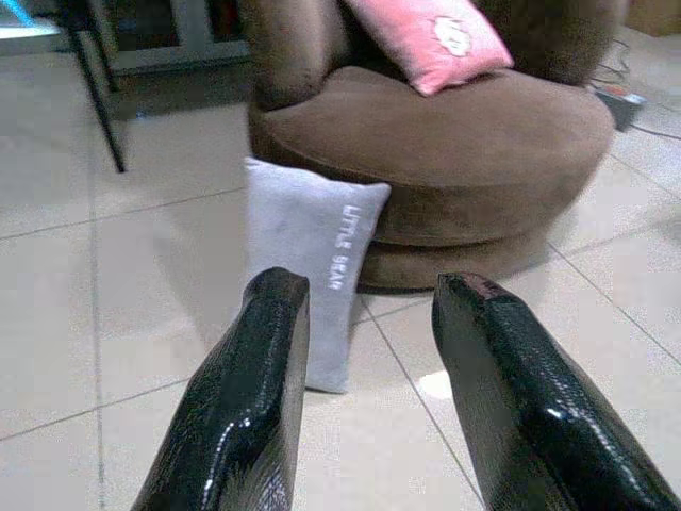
Prompt: Give me the depth of the point at (374,427). [metres] Leave out the unit.
Response: 0.775

Prompt: How far away does the point at (312,88) sit from the point where this was shot, in metres? Leave out the unit.
Response: 0.865

Prompt: What's the as-the-crow-flies distance from the point at (355,132) to the point at (374,427), in metres? Leave out the unit.
Response: 0.531

Prompt: Does the point at (267,331) sit beyond the 0.04 m mark from the camera? Yes or no?
Response: yes

Prompt: How much larger is the depth of the point at (20,290) than that of the point at (355,132), in metres? Leave out the unit.
Response: 0.173

Prompt: Estimate how far from the lens the point at (116,373) is. [metres] Leave out the unit.
Response: 0.827

Prompt: Work out how far the point at (79,388) is from the camera's viewpoint. [metres] Leave out the unit.
Response: 0.803

